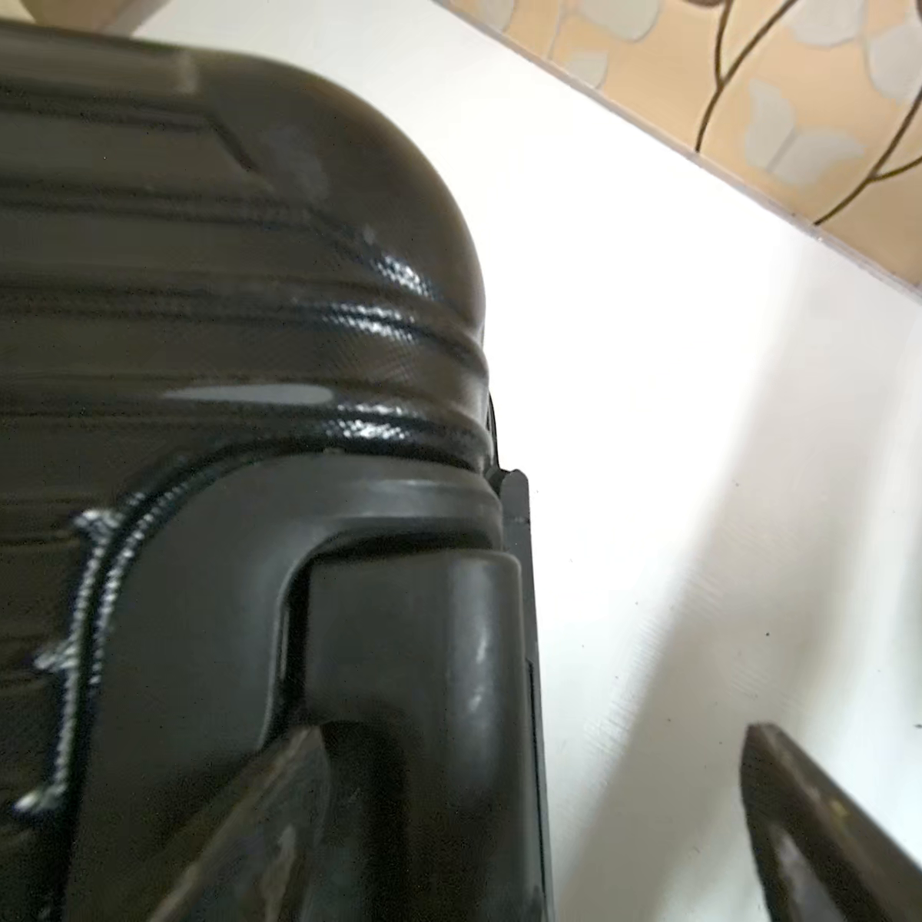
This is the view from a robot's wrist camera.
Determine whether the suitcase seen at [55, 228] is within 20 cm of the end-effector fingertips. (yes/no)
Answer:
Yes
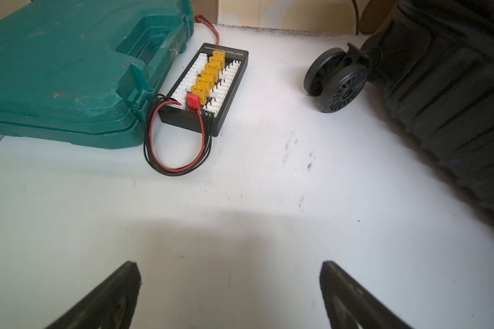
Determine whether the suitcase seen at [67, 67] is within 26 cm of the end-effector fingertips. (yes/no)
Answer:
Yes
